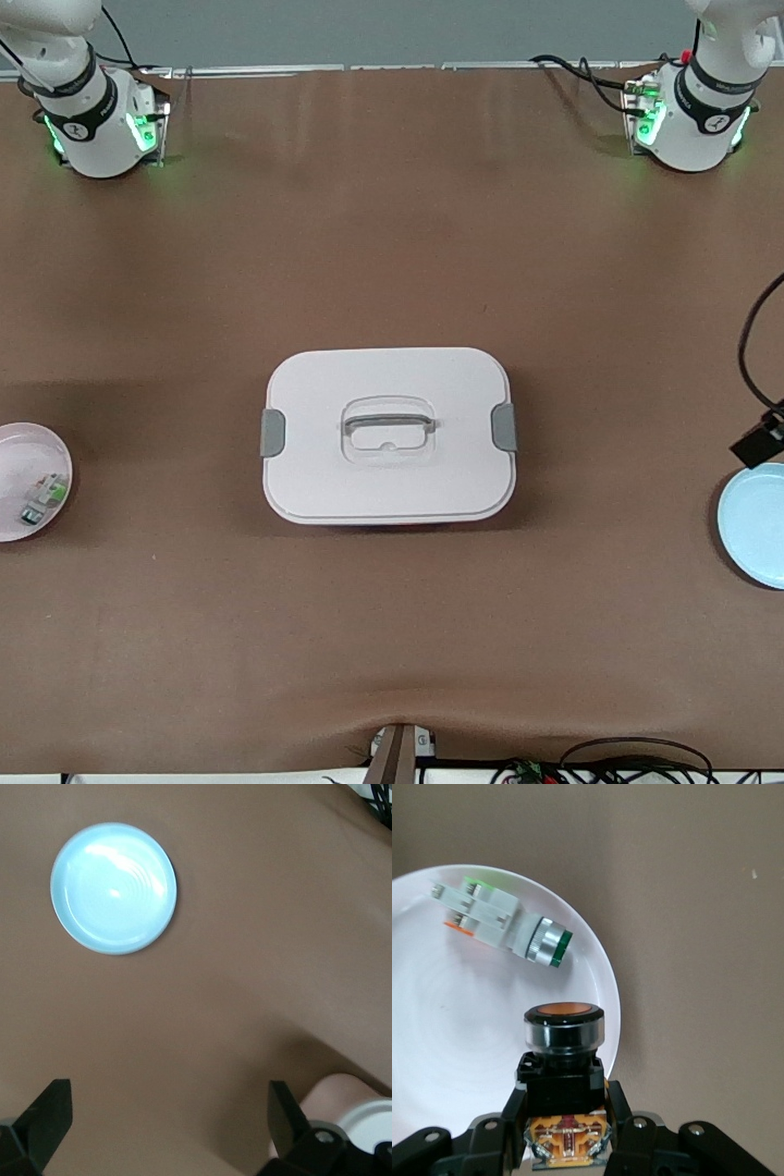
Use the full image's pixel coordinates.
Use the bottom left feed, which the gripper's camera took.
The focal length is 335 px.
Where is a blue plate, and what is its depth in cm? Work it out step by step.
Position in the image: (115, 887)
Endpoints: (114, 823), (114, 954)
Span in the image = 954 − 823 = 131 px
True span ≈ 19.0 cm
Depth = focal length × true span / span in the image = 335 × 19.0 / 131 = 48.6 cm
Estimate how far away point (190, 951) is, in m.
0.512
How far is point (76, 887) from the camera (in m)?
0.498
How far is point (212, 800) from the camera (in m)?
0.484
